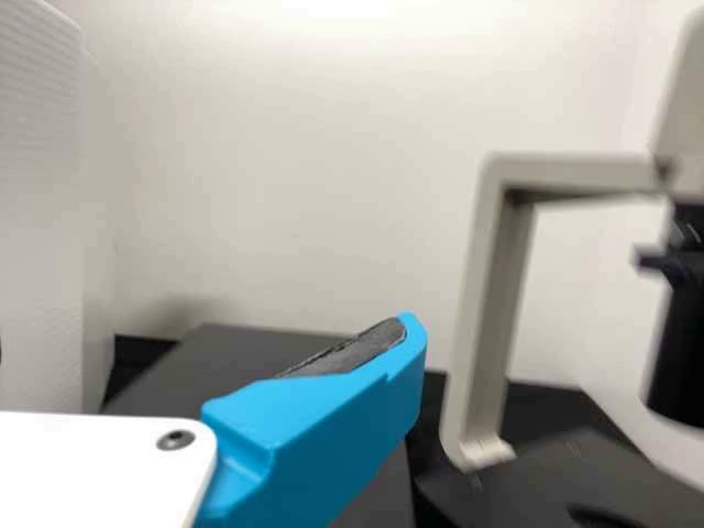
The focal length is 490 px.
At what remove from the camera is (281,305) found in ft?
2.83

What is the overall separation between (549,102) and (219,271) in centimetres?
60.4

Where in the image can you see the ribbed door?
(43, 230)

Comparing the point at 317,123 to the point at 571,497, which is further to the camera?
the point at 317,123

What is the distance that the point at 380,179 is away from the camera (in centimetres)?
81.5

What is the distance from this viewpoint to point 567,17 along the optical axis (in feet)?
2.46

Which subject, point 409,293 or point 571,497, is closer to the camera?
point 571,497

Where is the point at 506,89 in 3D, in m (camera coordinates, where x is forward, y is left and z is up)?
(0.775, -0.241, 0.270)

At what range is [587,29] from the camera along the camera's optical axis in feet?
2.46

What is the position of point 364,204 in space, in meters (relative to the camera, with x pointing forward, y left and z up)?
(0.824, -0.022, 0.099)

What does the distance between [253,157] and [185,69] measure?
0.18 meters

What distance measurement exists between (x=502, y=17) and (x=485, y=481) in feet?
2.26

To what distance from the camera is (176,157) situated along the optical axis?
840mm

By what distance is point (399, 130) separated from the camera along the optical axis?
800 mm

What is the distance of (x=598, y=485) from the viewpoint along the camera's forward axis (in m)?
0.34

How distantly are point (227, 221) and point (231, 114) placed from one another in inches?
6.94

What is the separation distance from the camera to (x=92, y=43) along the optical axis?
2.700 feet
